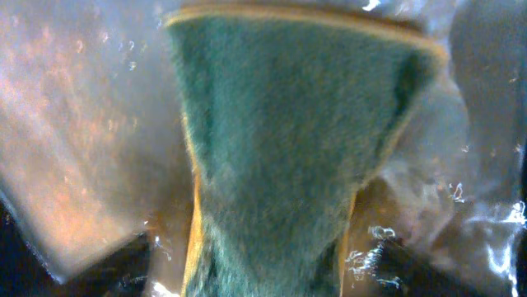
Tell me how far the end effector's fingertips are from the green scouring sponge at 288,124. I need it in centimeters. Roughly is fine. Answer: 5
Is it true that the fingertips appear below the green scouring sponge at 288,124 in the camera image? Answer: yes
